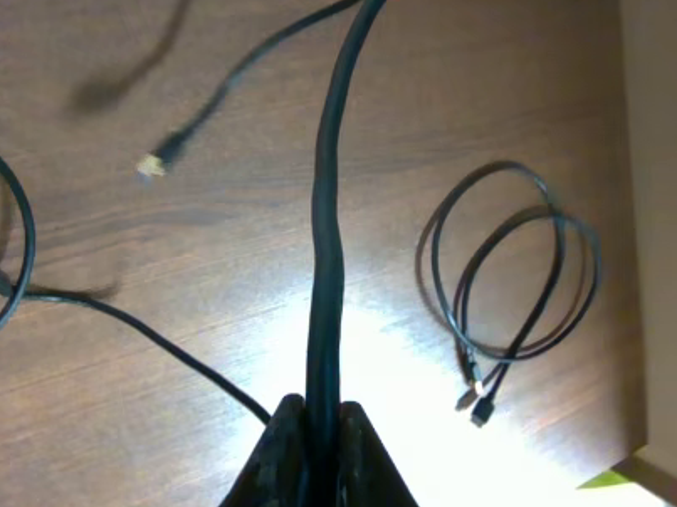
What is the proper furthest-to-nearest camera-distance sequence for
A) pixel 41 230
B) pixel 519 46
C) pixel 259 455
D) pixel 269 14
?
1. pixel 519 46
2. pixel 269 14
3. pixel 41 230
4. pixel 259 455

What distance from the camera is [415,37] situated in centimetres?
42.5

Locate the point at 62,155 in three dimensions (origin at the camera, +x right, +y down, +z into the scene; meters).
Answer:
(-0.171, -0.061, 0.331)

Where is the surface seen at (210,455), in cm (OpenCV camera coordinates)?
(-9.5, 14.9, 40.6)

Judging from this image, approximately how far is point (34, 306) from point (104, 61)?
0.525ft

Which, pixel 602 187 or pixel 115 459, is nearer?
pixel 115 459

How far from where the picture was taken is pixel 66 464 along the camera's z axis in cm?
36.2

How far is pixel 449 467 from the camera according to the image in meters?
0.512

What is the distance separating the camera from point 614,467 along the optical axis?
0.655 m

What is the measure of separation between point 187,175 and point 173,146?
21mm

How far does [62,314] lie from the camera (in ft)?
1.136

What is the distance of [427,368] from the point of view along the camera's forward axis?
1.578ft

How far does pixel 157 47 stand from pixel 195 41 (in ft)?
0.084

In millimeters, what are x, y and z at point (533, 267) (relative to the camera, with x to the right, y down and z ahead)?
(184, 13, 518)

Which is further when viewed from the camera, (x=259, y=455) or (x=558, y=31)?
(x=558, y=31)

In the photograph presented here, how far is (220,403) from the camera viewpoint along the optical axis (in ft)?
1.321

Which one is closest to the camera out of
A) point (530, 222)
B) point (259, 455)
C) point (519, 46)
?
point (259, 455)

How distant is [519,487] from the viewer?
0.558m

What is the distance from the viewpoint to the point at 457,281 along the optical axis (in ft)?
1.578

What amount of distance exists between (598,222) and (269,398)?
368mm

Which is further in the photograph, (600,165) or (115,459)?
(600,165)

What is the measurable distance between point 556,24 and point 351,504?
522 mm

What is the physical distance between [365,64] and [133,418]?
0.306 meters
